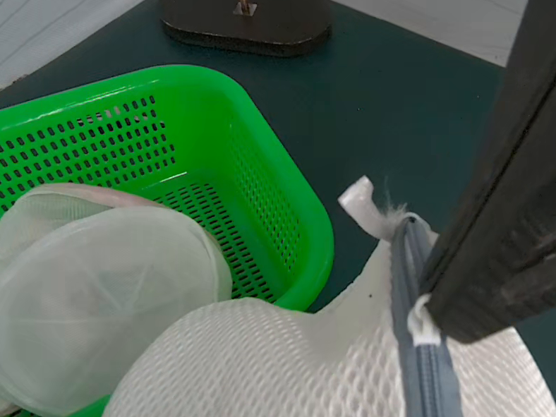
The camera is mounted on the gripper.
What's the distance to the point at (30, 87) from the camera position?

637 millimeters

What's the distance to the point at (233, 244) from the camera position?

458 millimeters

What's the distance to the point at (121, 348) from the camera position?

387 millimeters

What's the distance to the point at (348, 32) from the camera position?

642 millimeters

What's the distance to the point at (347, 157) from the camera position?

510 millimeters

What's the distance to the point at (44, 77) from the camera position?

643 millimeters

